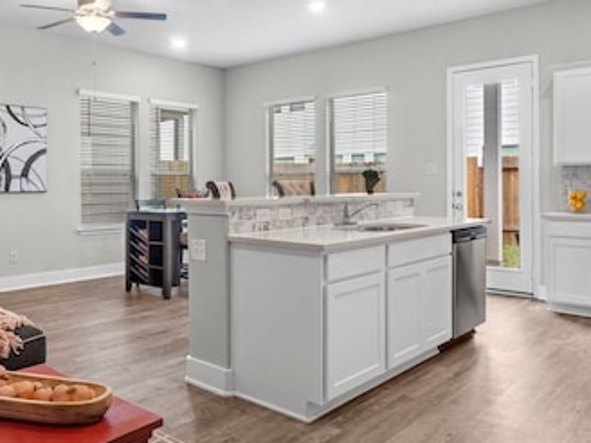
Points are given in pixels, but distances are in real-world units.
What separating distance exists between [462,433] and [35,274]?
5.01m

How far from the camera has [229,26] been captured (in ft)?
20.0

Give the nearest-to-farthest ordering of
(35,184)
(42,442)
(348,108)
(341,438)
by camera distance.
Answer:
(42,442) → (341,438) → (35,184) → (348,108)

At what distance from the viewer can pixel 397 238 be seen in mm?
3385

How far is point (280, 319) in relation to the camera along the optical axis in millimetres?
2973

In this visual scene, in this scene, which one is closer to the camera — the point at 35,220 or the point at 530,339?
the point at 530,339

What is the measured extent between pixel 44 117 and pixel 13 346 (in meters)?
4.20

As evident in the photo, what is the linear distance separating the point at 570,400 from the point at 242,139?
588 cm

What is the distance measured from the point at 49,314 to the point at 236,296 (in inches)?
101

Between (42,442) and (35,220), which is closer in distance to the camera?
(42,442)

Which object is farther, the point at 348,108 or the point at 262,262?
the point at 348,108

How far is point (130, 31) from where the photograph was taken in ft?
20.1

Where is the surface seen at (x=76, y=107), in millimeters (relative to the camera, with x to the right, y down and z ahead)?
(-2627, -1374, 6446)

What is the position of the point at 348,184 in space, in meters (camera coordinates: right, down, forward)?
(0.66, -0.50, 7.42)

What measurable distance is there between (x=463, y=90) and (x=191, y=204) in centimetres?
406

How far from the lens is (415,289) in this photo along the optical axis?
365 centimetres

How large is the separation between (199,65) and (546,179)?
15.8 ft

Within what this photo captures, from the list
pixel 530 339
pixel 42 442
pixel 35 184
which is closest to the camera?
pixel 42 442

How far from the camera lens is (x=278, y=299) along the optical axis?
2.97m

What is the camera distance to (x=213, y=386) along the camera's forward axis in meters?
3.28

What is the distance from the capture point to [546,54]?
569 cm

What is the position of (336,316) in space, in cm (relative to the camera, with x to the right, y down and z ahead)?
(19, 46, 290)

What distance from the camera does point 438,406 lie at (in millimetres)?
3182
